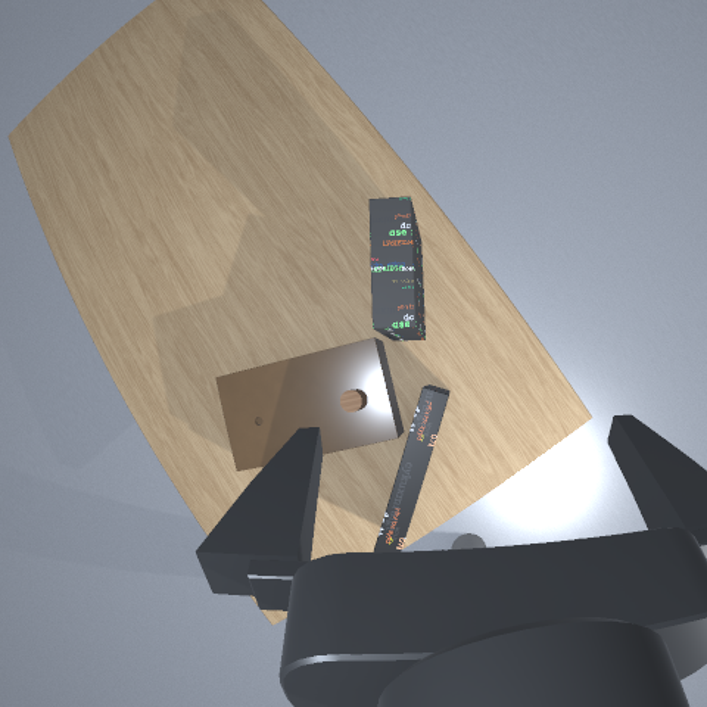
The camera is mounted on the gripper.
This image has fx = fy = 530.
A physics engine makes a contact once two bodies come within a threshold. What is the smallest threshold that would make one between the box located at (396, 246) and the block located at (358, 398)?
1.4cm.
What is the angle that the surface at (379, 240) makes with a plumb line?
89°.
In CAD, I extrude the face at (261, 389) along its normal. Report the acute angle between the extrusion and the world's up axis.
0°.
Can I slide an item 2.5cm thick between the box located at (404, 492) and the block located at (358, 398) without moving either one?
No.
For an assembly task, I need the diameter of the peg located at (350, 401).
2.5cm.
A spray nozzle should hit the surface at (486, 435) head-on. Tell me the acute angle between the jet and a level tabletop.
90°.
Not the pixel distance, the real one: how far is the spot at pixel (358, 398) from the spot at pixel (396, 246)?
17.2cm.
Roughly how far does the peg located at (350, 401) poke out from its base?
4.0cm.
